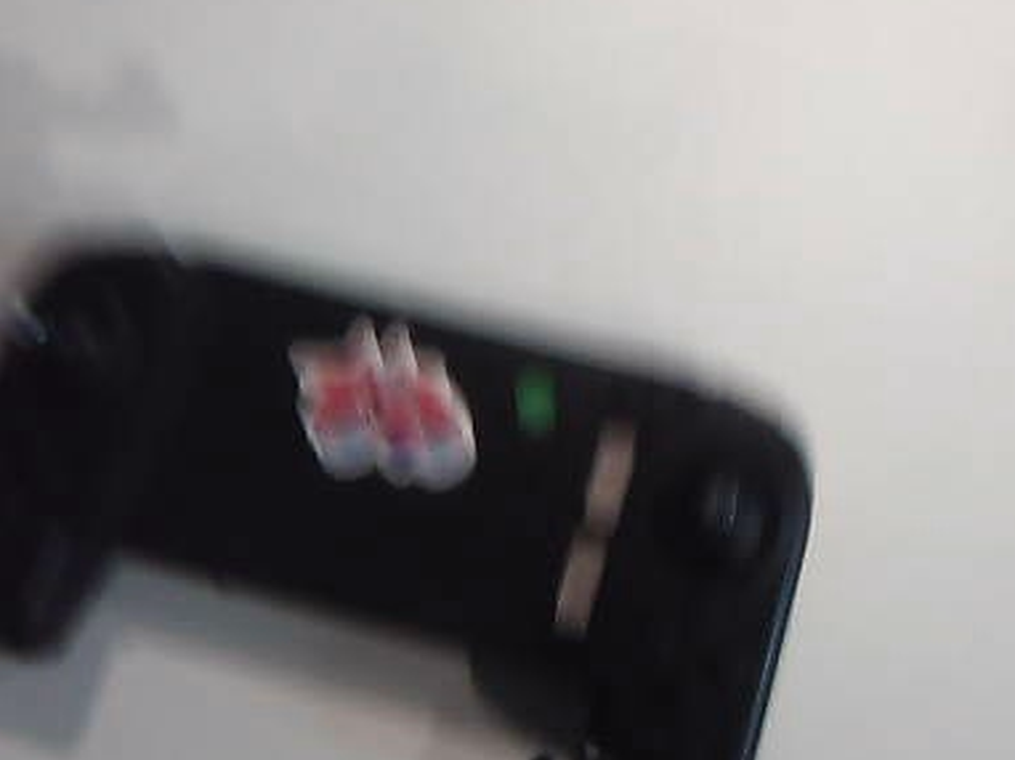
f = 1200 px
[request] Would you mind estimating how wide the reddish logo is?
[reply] 0.039m
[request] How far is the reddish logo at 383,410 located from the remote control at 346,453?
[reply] 0.014m
